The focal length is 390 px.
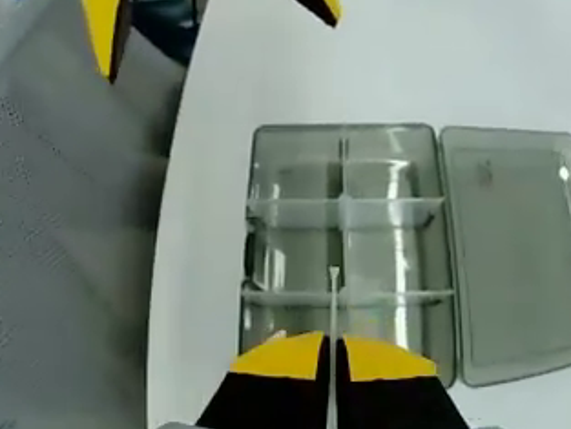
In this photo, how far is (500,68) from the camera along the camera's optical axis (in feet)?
0.930

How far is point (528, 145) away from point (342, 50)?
0.176 metres

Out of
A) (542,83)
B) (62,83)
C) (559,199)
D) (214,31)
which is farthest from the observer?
(214,31)

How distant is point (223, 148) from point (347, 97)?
0.106 metres

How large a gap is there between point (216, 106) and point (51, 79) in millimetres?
138

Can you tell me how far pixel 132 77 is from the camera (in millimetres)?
290

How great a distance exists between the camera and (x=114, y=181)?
0.295m

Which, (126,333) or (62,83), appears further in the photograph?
(126,333)

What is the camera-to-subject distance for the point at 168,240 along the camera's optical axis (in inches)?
10.81

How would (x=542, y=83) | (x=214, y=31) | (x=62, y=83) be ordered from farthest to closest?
(x=214, y=31) → (x=542, y=83) → (x=62, y=83)

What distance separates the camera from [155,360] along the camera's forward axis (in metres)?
0.247

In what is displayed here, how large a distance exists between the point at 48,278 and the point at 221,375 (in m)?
0.143

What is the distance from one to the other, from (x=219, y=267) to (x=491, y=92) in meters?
0.257

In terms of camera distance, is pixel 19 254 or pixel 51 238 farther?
pixel 51 238

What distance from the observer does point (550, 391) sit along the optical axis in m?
0.198

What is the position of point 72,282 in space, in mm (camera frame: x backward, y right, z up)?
(-258, -162, -55)

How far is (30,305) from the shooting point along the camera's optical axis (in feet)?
0.716

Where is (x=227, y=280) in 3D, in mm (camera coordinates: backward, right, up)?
(-259, -40, -45)

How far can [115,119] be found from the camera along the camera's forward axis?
288 mm

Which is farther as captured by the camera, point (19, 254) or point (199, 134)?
point (199, 134)

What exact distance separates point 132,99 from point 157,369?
0.693ft

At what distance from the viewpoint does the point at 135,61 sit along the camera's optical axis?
288 millimetres

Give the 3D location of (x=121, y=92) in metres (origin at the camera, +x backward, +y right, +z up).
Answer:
(-0.286, -0.138, 0.095)
